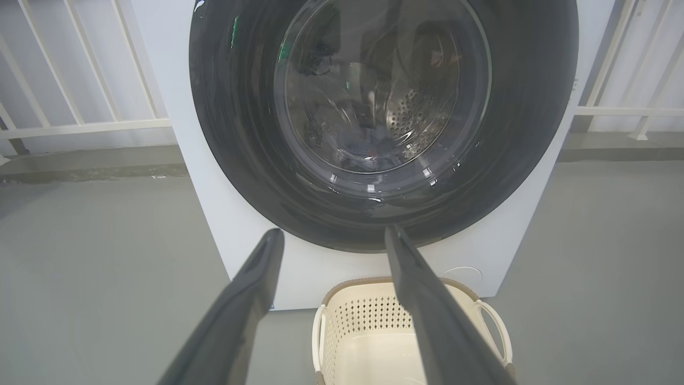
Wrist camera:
**How much further from the camera does point [51, 135] appear to be than point [141, 250]?**
237 mm

**Quick one: depth of point [216, 16]?**
271 mm

**point [71, 336] vs point [469, 45], which is further away**
Point [71, 336]

